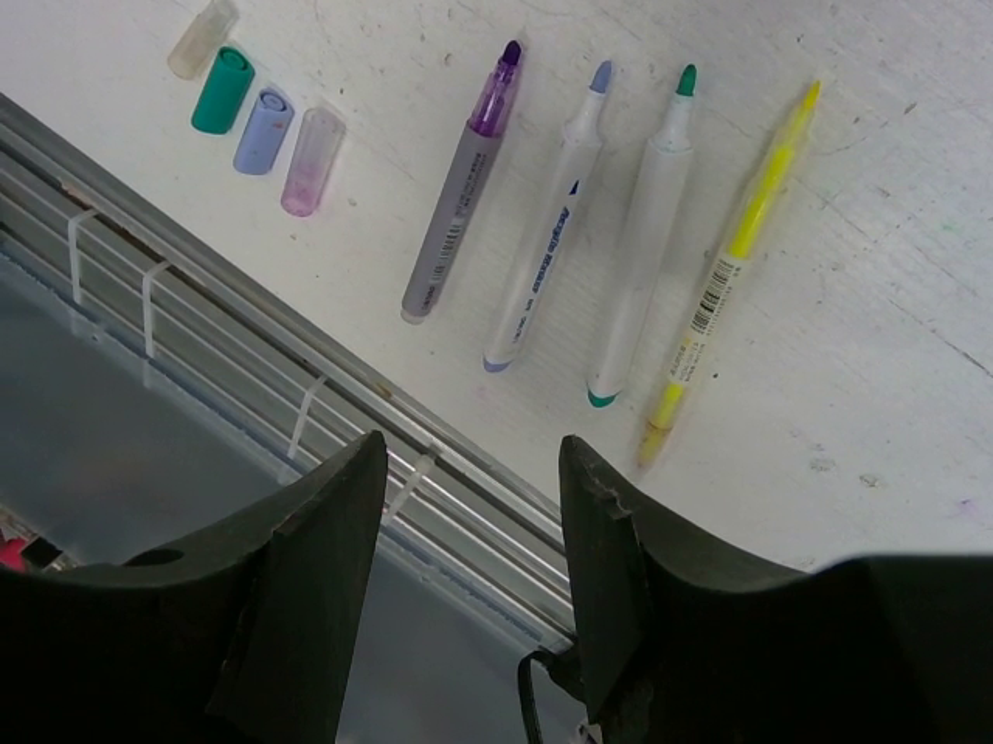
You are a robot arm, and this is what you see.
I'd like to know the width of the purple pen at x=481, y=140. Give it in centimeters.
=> 1.2 cm
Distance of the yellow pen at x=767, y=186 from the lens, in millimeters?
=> 157 mm
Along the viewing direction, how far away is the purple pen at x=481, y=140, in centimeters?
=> 17.8 cm
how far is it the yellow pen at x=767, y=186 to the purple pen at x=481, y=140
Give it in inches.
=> 3.2 in
